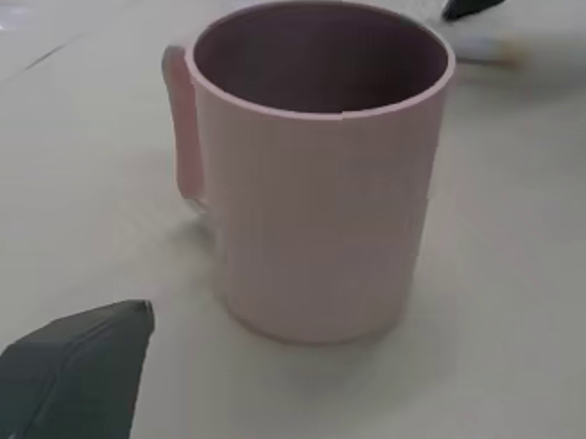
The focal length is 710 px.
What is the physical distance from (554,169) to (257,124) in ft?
0.60

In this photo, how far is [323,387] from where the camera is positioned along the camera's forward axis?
22.4 cm

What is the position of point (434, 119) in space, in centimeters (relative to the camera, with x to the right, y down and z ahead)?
(4.1, -2.8, 20.3)

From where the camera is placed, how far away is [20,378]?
72 millimetres

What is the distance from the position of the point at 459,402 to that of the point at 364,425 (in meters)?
0.03

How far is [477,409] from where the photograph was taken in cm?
21.5

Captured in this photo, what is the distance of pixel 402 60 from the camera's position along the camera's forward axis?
0.24 meters

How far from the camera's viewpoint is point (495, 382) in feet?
0.73

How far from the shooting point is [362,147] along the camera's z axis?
0.19m

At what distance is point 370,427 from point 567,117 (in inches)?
8.64

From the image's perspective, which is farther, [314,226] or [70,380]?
[314,226]

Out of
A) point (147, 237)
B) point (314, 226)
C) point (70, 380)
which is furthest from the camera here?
point (147, 237)

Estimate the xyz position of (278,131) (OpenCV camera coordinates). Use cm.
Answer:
(-0.3, -2.3, 19.0)

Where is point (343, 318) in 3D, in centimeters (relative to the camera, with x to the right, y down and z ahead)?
(1.7, 3.3, 23.3)

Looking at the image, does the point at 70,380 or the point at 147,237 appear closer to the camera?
the point at 70,380

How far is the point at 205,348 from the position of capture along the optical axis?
0.786ft

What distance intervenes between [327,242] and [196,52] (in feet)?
0.22

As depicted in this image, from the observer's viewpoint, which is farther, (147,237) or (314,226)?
(147,237)

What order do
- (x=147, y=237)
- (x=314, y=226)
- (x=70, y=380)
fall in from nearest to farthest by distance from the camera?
(x=70, y=380) < (x=314, y=226) < (x=147, y=237)

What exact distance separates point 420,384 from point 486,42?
26.0 cm

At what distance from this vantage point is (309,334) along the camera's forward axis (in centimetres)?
23.7

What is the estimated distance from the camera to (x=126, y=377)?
0.300 feet
